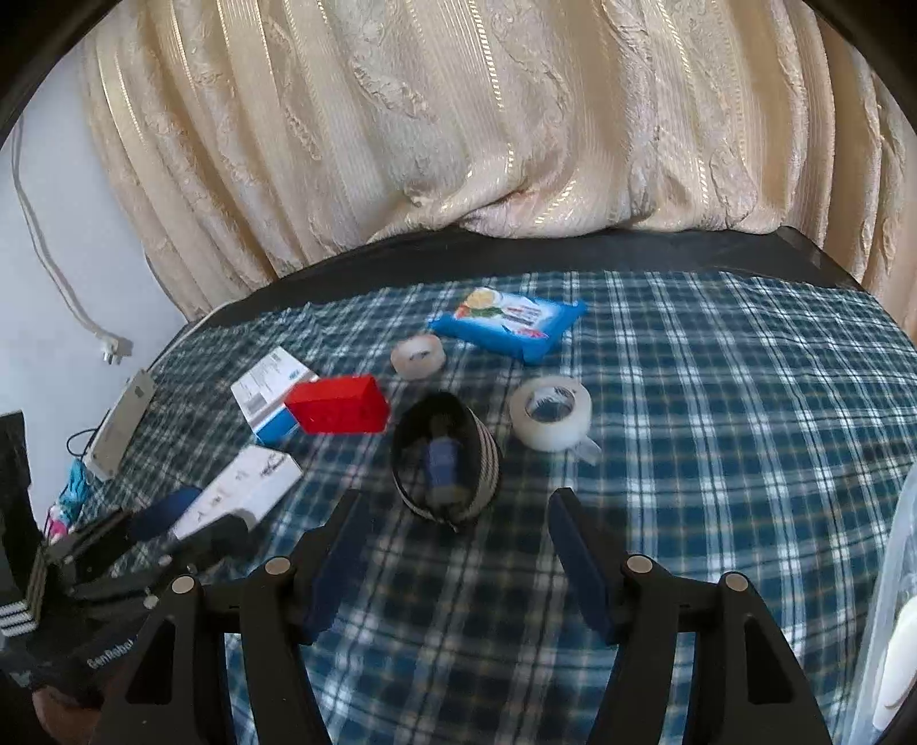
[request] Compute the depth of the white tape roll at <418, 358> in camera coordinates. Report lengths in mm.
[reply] 244 mm
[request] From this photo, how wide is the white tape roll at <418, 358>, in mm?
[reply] 36 mm
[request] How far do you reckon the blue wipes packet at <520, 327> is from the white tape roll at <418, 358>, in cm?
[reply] 7.4 cm
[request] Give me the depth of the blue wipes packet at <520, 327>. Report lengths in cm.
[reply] 21.9 cm
